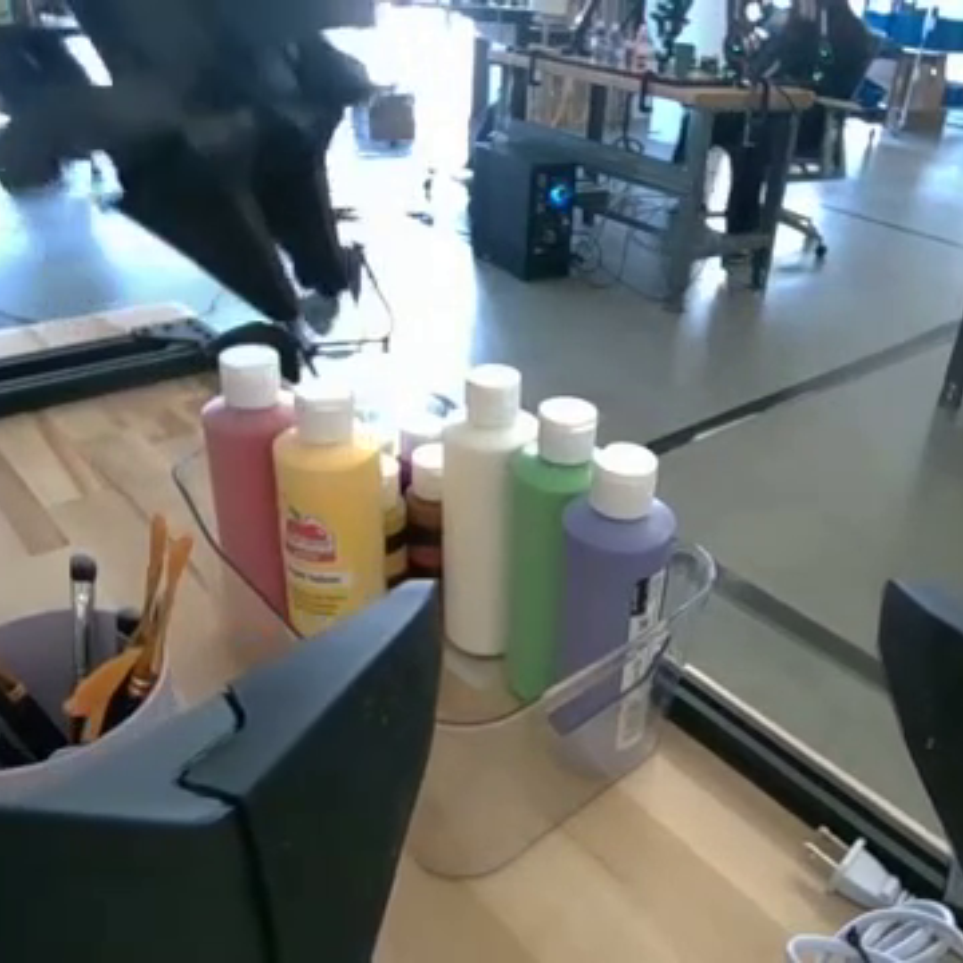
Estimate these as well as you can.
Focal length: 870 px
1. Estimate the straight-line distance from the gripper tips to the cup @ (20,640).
0.293 metres
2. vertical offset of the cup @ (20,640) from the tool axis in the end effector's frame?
down 0.105 metres
